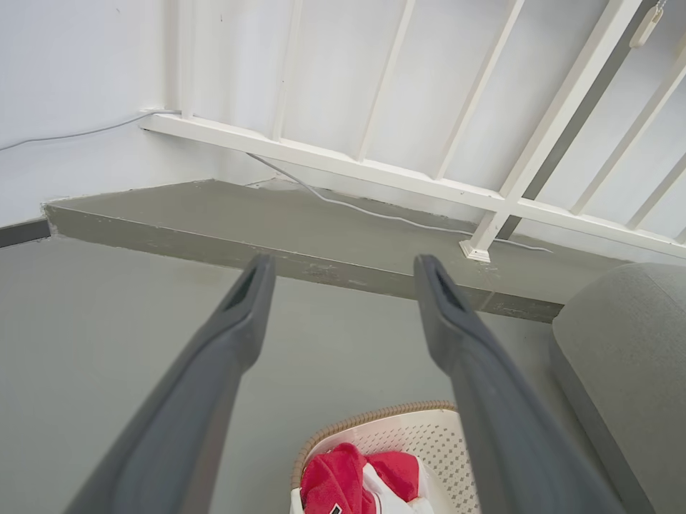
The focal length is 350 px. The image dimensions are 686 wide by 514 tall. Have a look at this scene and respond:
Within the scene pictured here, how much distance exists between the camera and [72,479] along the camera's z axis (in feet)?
1.404

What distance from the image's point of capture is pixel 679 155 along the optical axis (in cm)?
98.6

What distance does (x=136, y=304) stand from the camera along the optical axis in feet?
2.126

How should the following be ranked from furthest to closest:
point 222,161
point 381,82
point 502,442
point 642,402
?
point 222,161 > point 381,82 > point 642,402 > point 502,442

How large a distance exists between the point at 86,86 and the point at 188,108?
0.180 metres

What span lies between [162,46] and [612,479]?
1120 millimetres

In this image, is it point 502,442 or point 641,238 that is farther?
point 641,238

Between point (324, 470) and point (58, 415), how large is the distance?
0.391 metres

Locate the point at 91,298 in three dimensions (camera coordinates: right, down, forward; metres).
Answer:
(-0.469, 0.077, 0.630)

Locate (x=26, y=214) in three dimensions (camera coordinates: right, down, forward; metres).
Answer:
(-0.628, -0.084, 0.653)

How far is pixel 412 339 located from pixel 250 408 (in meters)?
0.373

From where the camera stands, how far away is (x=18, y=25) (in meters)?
0.476

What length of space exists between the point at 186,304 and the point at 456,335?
68.9 cm

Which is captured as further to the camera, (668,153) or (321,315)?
(668,153)

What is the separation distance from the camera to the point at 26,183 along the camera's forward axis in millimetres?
618

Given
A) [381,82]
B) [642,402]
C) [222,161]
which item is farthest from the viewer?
[222,161]

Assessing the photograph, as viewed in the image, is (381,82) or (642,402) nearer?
(642,402)

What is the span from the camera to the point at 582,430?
68.8 cm

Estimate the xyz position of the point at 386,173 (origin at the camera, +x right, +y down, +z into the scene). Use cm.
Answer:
(9.9, -19.1, 80.0)

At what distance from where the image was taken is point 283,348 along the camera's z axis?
66.8cm

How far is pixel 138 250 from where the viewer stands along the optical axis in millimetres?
746

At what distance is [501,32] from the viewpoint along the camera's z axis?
0.645 meters

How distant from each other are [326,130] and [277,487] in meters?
0.840
